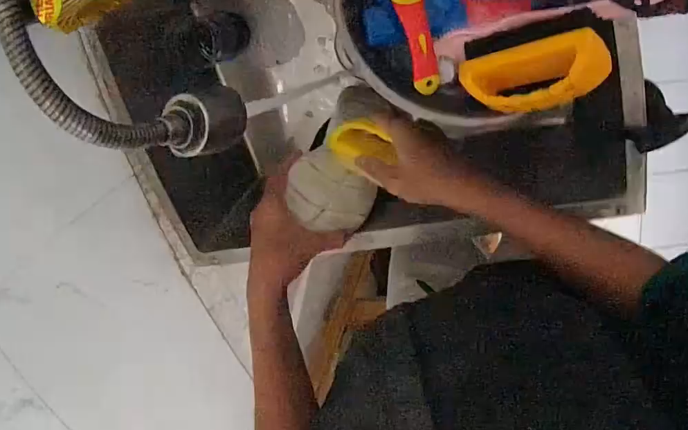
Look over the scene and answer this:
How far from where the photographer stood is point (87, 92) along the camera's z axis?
48.5 centimetres

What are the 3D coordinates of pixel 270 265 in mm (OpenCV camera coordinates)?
(-72, 50, 411)

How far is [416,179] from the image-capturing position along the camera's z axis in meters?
0.41

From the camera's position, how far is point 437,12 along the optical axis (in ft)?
1.05

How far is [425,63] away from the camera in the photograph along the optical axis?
32.2 cm

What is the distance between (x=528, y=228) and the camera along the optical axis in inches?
13.90

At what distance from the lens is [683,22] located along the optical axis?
776mm

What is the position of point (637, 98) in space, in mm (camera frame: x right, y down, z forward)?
(269, -110, 314)

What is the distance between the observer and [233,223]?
2.039 feet

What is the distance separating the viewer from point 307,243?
1.424 ft

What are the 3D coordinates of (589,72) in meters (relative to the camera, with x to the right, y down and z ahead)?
(0.164, -0.098, 0.241)

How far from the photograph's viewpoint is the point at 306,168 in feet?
1.59
